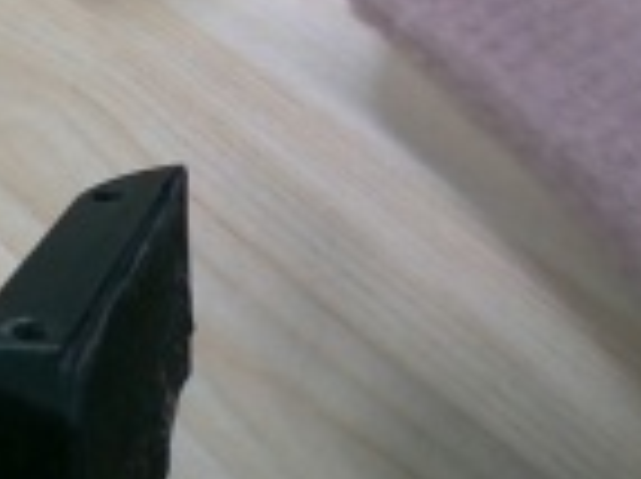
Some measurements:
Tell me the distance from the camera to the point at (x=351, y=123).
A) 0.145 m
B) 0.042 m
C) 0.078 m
A)
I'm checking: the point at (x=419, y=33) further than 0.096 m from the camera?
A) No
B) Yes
B)
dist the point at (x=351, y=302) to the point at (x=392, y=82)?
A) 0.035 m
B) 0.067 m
A)
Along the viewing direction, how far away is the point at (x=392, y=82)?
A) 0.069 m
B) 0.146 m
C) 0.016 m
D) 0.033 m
B)
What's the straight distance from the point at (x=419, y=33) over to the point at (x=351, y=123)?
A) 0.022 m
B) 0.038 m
A)
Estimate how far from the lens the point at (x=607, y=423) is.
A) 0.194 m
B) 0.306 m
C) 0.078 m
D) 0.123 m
D)
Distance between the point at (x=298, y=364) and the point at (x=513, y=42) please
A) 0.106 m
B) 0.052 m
B)
